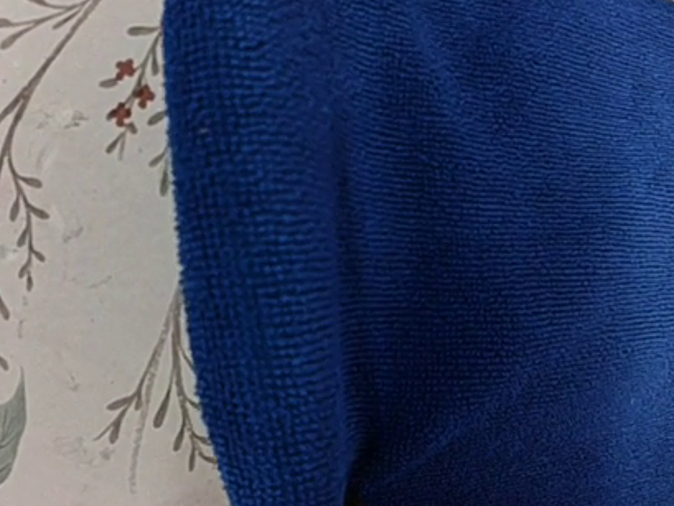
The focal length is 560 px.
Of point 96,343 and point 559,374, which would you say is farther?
point 559,374

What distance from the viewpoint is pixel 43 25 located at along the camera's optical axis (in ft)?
0.29

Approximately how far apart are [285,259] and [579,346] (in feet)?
0.26

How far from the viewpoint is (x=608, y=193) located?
0.383ft

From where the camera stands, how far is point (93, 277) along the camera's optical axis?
94 mm

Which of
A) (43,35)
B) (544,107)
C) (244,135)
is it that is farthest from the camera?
(544,107)

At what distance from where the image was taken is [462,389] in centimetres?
10.7

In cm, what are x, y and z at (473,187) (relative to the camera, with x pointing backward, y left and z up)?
(-10.6, -2.6, 1.2)

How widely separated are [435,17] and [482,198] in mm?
36

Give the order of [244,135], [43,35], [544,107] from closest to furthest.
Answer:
[244,135] → [43,35] → [544,107]

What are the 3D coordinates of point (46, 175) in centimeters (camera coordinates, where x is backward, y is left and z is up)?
(-9.1, 5.2, 1.3)

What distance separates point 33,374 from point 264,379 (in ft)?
0.18

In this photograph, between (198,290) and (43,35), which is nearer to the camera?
(198,290)

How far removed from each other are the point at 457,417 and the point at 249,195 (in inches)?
2.65

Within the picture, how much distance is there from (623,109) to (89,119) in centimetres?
11.5

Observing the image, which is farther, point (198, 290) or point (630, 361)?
point (630, 361)

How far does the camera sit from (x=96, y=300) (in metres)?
0.09

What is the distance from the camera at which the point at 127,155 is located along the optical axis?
9.5 cm

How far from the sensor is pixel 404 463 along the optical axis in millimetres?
104

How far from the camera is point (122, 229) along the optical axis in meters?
0.10

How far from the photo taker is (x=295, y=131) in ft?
0.22

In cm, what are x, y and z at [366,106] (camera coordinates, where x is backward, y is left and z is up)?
(-9.5, -0.5, 2.5)
